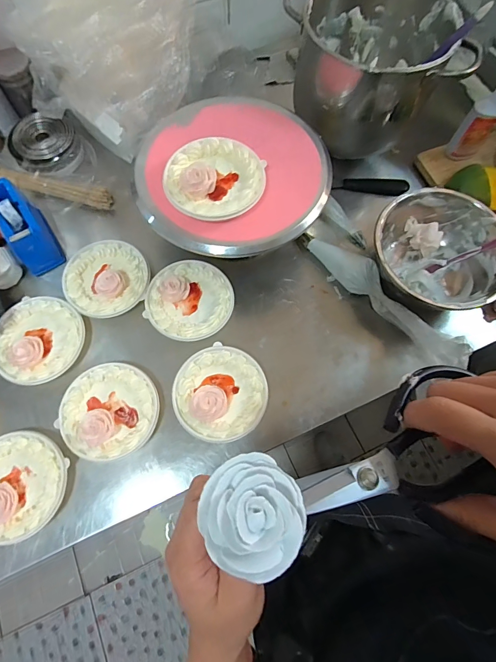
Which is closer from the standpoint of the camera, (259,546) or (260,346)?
(259,546)

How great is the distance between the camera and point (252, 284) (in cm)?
61.5

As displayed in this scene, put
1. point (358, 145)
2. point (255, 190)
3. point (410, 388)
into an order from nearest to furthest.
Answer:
1. point (410, 388)
2. point (255, 190)
3. point (358, 145)

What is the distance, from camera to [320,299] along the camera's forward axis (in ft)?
1.966

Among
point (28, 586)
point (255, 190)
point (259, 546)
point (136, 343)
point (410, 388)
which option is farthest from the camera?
point (28, 586)

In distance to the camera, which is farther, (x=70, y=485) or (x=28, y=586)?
(x=28, y=586)

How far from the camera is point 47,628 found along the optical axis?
105.2 centimetres

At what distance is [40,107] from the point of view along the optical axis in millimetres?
576

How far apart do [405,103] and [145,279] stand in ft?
1.647

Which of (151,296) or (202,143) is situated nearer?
(202,143)

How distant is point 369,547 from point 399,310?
0.333 m

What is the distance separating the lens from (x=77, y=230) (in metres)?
0.688

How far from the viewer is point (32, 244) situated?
557 millimetres

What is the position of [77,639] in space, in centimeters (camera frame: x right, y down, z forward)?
(-50.2, 90.8, 105.2)

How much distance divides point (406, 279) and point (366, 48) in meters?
0.434

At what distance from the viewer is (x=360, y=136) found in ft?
2.008

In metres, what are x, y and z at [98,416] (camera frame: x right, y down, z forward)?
(-0.204, 0.116, 0.486)

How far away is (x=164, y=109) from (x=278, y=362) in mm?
411

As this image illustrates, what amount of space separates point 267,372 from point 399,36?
0.618 m

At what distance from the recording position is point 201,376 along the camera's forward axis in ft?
1.748

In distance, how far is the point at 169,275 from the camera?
1.891 ft

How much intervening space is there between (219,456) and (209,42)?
0.678 m

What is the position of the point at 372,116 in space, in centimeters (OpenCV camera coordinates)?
(20.2, -35.0, 58.1)
